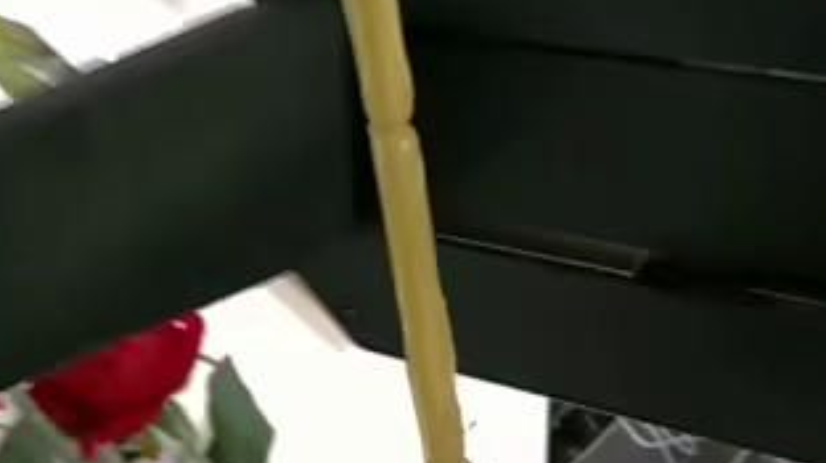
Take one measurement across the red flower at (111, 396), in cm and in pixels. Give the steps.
Physical size: about 7.0 cm
Endpoints: (57, 422), (196, 356)
Size in the image = sqrt((196 - 57)^2 + (422 - 356)^2) = 154 px
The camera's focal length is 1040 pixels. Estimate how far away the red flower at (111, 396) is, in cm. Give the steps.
Depth = focal length * physical size / size in the image = 1040 * 7.0 / 154 = 47.3 cm
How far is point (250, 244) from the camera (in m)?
0.113
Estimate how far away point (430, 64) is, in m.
0.119
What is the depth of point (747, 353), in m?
0.119
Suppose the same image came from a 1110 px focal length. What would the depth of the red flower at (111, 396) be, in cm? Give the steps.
Depth = focal length * physical size / size in the image = 1110 * 7.0 / 154 = 50.5 cm
